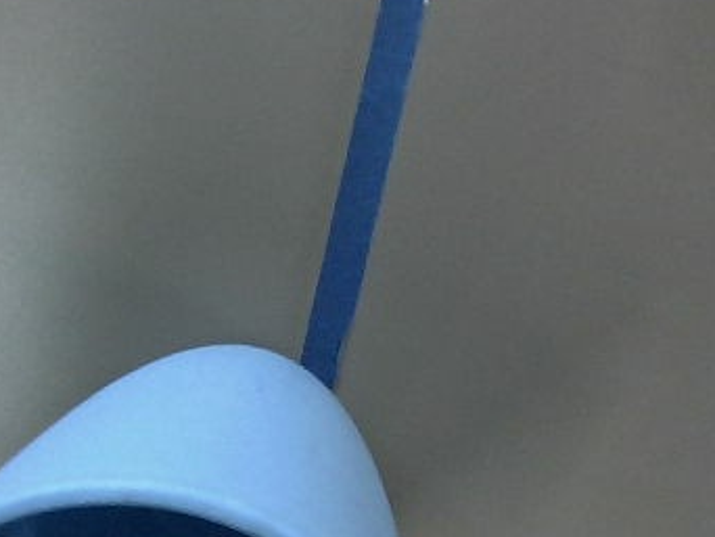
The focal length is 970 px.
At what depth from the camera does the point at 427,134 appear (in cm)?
21.8

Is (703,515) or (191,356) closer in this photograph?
(191,356)

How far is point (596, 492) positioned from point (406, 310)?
2.50 inches

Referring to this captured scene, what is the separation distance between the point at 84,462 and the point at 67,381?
96 millimetres

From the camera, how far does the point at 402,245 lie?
22.1 cm

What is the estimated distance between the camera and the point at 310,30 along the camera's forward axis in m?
0.215

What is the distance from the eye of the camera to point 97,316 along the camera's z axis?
0.724 ft

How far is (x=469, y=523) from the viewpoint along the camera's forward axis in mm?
230

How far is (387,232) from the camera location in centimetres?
22.1

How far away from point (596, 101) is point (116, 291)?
0.117 metres

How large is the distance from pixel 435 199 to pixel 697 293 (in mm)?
64

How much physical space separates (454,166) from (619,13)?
4.9 centimetres

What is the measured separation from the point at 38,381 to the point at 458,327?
9.8cm

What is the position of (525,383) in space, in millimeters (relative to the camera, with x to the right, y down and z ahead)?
(39, 27, 226)

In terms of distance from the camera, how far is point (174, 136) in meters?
0.216

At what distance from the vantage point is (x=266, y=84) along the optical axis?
8.49 inches

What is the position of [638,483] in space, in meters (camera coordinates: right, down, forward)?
(0.067, 0.051, 0.230)

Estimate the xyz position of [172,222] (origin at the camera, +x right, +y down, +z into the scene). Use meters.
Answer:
(-0.042, -0.010, 0.219)

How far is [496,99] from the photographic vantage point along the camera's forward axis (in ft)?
0.715
